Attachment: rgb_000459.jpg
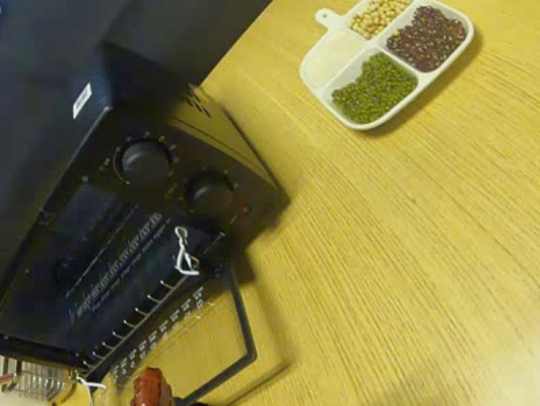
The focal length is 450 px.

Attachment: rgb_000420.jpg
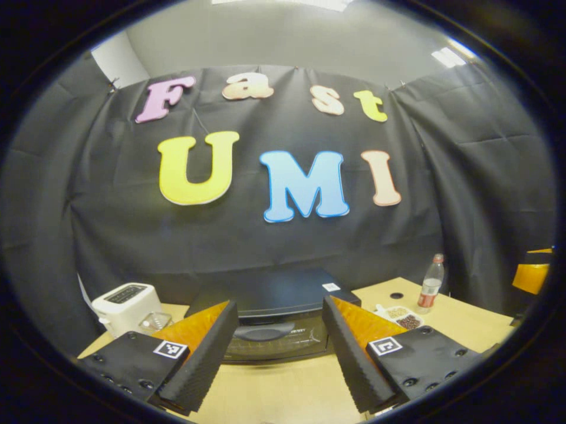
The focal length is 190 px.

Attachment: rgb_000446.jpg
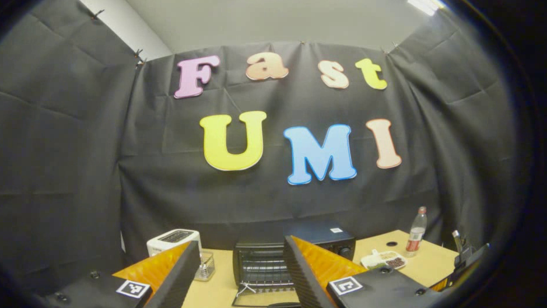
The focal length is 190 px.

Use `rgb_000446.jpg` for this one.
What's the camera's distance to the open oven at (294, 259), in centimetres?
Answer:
10.9 centimetres
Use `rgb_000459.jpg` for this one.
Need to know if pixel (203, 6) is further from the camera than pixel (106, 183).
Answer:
yep
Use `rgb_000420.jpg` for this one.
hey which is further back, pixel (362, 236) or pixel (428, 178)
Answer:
pixel (428, 178)
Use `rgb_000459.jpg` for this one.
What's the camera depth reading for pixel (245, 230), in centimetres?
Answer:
40.3 centimetres
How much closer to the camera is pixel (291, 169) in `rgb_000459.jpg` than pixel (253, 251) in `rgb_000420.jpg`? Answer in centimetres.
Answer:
30.2 centimetres
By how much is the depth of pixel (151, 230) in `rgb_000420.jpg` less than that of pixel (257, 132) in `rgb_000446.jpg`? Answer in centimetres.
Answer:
32.5 centimetres
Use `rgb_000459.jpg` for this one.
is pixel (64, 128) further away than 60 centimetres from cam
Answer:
nope
